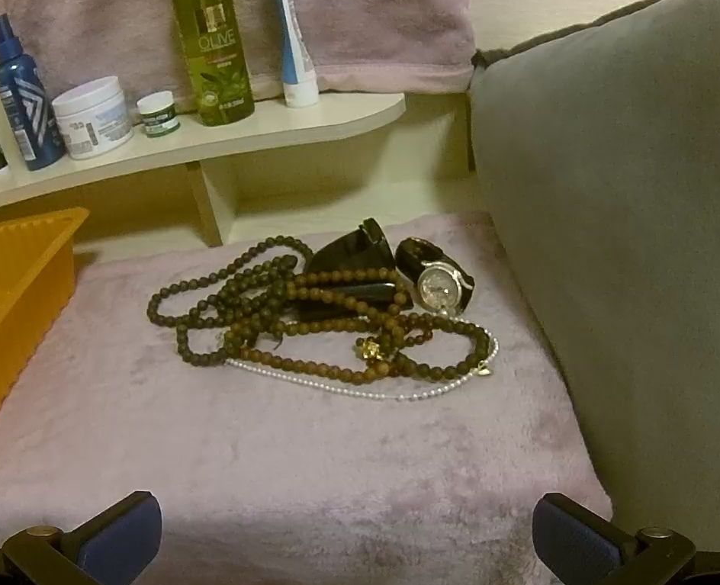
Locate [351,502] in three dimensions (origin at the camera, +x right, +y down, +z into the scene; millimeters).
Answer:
(-4, 105, 275)

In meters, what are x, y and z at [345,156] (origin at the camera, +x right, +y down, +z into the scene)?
(-0.013, -0.129, 0.532)

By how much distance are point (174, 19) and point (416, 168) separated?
26.3cm

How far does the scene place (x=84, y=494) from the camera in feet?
0.95

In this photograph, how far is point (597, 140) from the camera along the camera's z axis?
0.922ft

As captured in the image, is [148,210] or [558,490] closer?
[558,490]

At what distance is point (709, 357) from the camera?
220mm

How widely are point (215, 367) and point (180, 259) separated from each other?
0.482 ft

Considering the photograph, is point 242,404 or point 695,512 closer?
point 695,512

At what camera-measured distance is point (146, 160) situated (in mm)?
435

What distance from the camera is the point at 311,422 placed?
1.037 feet

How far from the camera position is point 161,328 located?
40.3 centimetres

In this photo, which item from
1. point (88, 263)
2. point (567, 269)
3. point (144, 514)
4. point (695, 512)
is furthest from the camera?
point (88, 263)

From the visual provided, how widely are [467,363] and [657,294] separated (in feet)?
0.39

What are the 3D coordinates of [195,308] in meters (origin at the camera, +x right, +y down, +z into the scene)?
(-0.117, 0.010, 0.397)

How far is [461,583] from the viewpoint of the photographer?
0.28 meters

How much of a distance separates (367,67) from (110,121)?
0.22 metres

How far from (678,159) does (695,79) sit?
0.04m

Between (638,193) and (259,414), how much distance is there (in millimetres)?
241

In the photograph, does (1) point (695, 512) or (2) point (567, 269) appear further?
(2) point (567, 269)

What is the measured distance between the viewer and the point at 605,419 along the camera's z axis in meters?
0.28

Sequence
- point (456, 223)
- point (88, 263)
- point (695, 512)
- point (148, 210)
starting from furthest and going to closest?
point (148, 210), point (88, 263), point (456, 223), point (695, 512)

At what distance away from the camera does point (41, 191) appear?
0.45m
